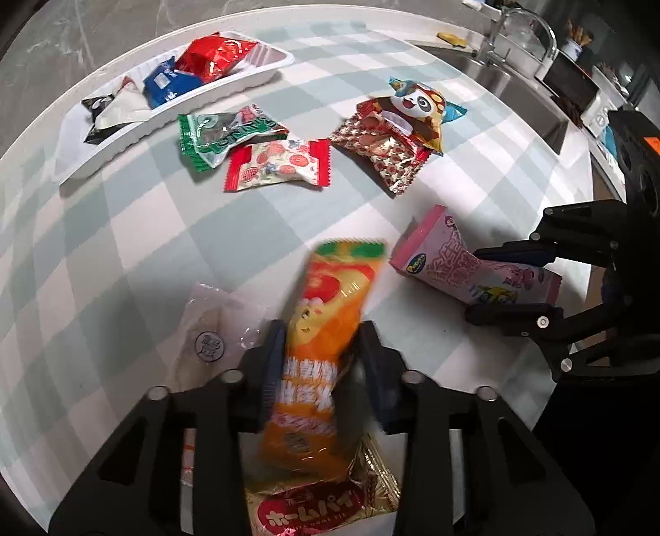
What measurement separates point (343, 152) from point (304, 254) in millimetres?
99

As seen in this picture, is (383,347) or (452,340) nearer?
(383,347)

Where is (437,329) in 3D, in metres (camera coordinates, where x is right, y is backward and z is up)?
(0.072, -0.146, -0.038)

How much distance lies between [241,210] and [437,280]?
132mm

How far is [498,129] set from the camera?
0.913ft

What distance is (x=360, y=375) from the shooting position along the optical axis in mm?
129

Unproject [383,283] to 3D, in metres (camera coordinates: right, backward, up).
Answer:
(0.037, -0.153, -0.009)

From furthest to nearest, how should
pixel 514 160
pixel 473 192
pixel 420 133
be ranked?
pixel 514 160, pixel 473 192, pixel 420 133

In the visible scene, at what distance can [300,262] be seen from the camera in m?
0.15

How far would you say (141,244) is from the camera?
140mm

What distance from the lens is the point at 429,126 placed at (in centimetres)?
16.3

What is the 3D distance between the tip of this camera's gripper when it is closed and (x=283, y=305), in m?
0.03

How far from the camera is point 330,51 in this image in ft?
1.02

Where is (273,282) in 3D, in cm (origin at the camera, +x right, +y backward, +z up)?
(-2.9, -14.5, -0.8)

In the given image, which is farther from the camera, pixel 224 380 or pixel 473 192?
pixel 473 192

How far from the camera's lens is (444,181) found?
199mm

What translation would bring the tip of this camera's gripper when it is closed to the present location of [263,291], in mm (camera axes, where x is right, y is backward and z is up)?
(-34, -11, 22)

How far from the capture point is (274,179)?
167 millimetres

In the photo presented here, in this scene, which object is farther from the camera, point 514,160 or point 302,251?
point 514,160

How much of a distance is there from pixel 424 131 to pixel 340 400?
0.645 ft

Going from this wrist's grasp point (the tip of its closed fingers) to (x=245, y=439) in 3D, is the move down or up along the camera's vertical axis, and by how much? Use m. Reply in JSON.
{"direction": "down", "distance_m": 0.056}

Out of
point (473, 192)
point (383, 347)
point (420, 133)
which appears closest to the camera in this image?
point (383, 347)

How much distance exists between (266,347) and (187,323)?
0.215 ft

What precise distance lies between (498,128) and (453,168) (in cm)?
20.6

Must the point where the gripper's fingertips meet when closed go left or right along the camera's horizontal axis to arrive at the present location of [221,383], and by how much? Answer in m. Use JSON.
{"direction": "left", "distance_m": 0.033}

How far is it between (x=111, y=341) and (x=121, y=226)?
87mm

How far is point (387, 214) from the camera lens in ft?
0.57
